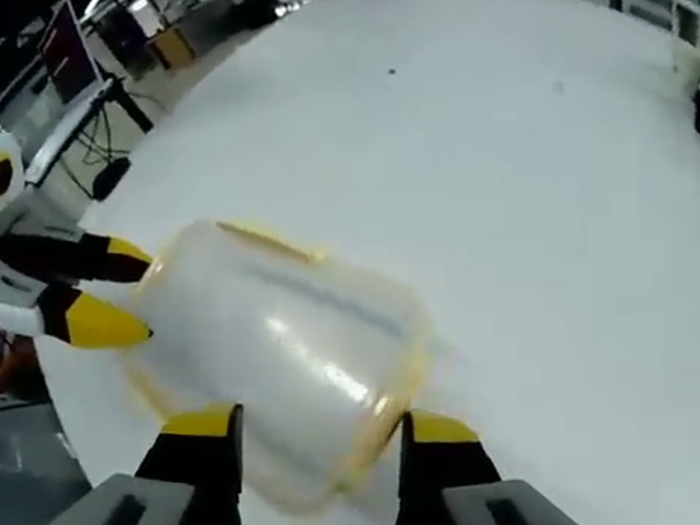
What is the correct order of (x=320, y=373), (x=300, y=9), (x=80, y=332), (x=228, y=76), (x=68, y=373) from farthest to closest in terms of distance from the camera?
(x=300, y=9) > (x=228, y=76) > (x=68, y=373) > (x=320, y=373) > (x=80, y=332)

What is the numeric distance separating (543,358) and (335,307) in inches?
5.20

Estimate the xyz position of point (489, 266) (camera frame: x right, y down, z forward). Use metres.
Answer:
(0.093, 0.002, 0.198)

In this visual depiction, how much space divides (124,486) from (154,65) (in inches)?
235.08

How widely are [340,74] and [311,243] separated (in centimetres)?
28.1

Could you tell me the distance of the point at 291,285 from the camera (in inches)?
7.80

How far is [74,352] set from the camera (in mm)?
278

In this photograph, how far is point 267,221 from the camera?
276 millimetres

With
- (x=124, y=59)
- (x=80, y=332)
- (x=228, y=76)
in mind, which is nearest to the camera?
(x=80, y=332)

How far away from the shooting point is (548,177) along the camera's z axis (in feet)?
0.713

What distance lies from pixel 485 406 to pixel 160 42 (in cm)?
554.6

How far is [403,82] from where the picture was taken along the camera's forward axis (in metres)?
0.334

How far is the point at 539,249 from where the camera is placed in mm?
192

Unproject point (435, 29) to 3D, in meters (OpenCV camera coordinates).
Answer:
(0.150, -0.375, 0.405)

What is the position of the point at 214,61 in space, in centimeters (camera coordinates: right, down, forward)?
(-164.1, -261.4, 323.9)

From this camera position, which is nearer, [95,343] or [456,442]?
[456,442]

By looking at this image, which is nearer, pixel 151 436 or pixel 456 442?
pixel 456 442

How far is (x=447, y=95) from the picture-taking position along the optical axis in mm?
300

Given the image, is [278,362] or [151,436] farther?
[151,436]

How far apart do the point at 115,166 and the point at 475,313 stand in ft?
2.026

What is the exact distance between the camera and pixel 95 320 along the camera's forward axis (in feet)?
0.400

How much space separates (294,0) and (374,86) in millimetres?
4955

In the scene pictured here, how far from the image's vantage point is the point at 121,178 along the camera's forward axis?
0.465 metres
